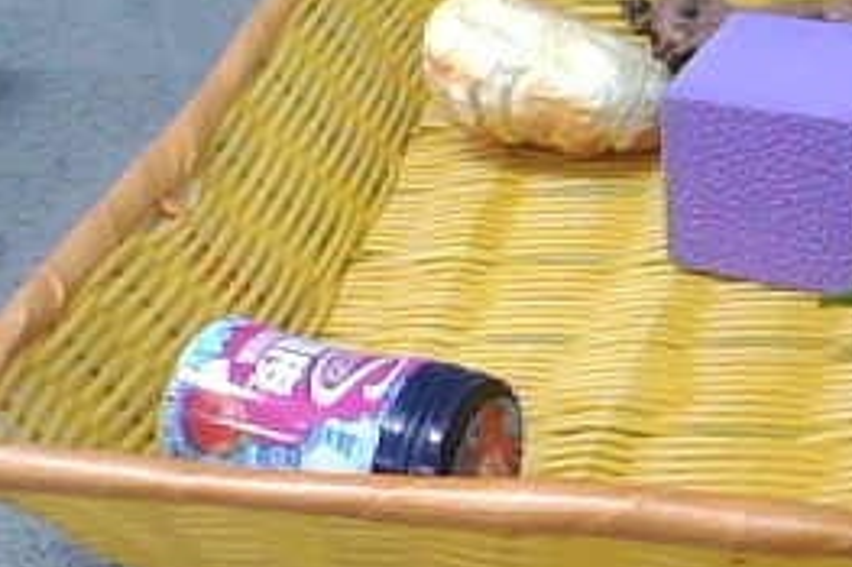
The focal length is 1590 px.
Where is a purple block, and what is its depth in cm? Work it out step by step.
Pixel: (788, 118)
Edges: (772, 282), (800, 21)
Size in the image = √((800 - 772)² + (282 - 21)²) = 262 px
Physical size ≈ 8.0 cm
Depth = focal length × physical size / size in the image = 1590 × 8.0 / 262 = 48.5 cm
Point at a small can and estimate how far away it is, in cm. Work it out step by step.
Pixel: (260, 393)
Edges: (168, 385), (520, 417)
Size in the image = √((520 - 168)² + (417 - 385)²) = 353 px
Physical size ≈ 8.4 cm
Depth = focal length × physical size / size in the image = 1590 × 8.4 / 353 = 37.8 cm
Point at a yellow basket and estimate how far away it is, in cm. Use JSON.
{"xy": [753, 464], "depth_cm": 41.0}
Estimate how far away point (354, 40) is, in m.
0.571
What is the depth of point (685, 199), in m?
0.478
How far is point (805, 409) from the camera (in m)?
0.427
